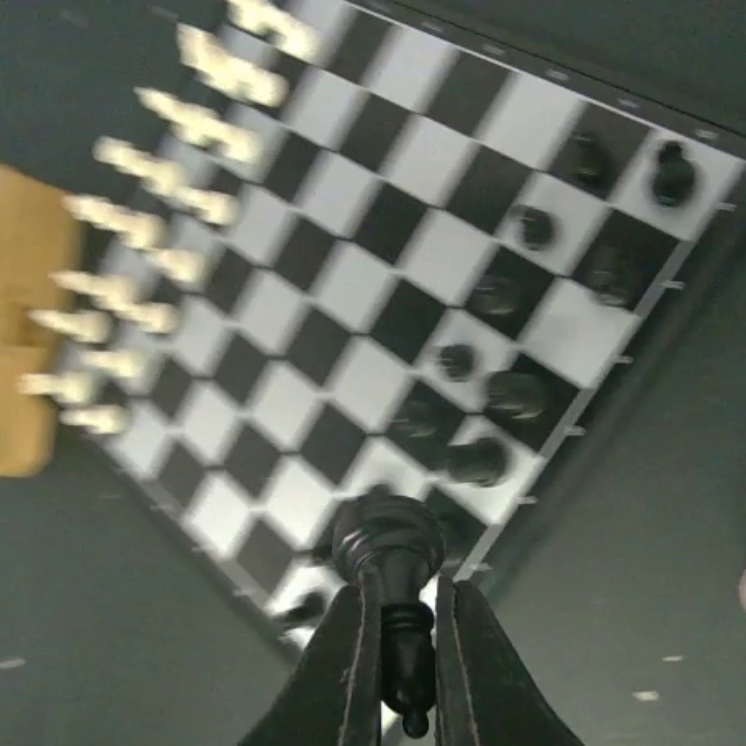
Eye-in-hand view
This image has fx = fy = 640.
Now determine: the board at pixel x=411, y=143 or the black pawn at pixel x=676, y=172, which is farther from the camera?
The board.

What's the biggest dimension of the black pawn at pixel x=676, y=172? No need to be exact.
22 mm.

